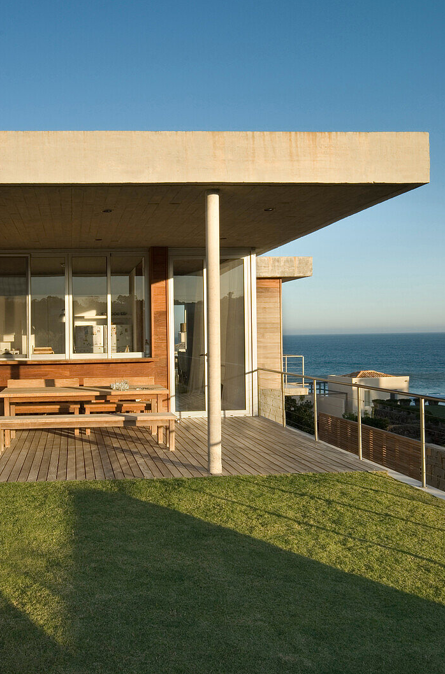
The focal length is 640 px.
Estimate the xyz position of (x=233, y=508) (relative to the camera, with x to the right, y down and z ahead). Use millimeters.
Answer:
(92, 1415, 5247)

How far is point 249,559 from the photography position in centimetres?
418

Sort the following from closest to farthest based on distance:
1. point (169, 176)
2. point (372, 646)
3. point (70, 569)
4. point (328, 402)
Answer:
point (372, 646) → point (70, 569) → point (169, 176) → point (328, 402)

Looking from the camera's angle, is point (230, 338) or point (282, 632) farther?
point (230, 338)

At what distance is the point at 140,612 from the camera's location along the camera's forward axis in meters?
3.39

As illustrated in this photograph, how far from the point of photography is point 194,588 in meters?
3.72

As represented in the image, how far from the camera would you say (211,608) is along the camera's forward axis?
348 cm

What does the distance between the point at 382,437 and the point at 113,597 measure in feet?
35.9

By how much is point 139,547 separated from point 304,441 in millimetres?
4119

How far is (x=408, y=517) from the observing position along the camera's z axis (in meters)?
5.07

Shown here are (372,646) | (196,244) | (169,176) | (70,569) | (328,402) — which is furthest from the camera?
(328,402)

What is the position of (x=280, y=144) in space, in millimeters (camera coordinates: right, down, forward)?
(532, -1780, 5888)

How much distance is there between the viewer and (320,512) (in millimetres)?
5161

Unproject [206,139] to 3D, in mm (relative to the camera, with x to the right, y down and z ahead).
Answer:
(-143, -1799, 5815)

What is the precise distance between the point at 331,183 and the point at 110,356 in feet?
17.7

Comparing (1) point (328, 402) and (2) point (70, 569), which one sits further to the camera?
(1) point (328, 402)

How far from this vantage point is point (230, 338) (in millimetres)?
10454

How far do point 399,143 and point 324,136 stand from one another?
0.69m

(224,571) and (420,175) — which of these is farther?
(420,175)

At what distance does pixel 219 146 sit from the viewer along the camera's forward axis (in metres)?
5.83

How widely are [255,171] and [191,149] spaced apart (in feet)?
2.01

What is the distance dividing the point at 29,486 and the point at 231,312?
5.30 metres

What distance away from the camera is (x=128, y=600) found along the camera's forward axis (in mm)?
3540
